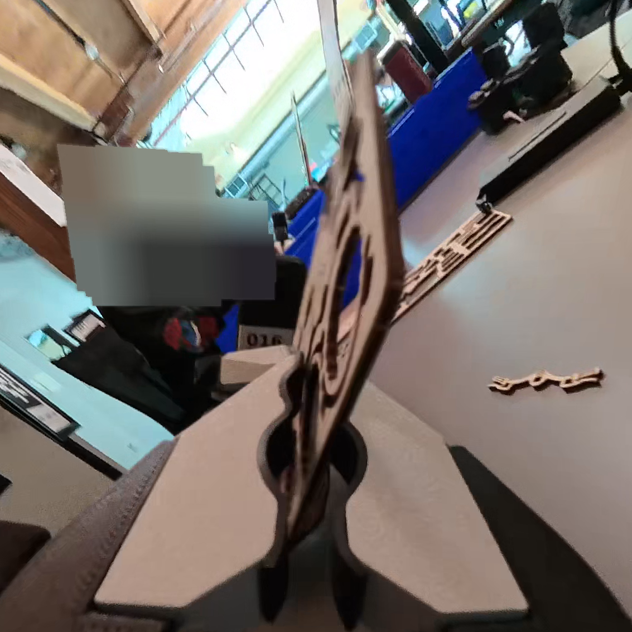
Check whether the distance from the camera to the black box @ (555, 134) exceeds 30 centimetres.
yes
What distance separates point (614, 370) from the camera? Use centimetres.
Roughly 20.0 centimetres.
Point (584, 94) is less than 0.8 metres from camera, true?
yes
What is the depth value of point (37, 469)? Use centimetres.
338.4 centimetres or so.
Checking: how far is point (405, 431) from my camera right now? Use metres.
Roughly 0.095 metres from the viewpoint.
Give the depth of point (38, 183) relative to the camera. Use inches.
Its depth is about 80.5 inches.
